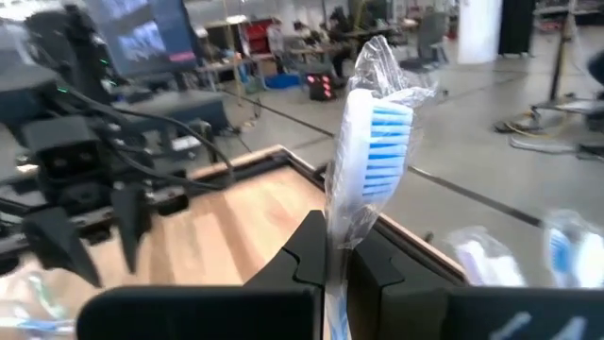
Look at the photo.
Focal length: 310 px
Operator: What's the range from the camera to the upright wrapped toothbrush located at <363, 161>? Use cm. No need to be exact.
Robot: 8
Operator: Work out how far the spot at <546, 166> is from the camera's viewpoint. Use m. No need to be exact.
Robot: 2.21
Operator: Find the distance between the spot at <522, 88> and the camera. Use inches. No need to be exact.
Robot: 154
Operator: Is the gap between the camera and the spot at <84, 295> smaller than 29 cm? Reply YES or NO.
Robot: NO.
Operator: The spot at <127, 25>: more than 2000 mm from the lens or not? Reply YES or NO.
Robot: NO.
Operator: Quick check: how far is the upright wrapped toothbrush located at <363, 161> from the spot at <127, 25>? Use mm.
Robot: 1286
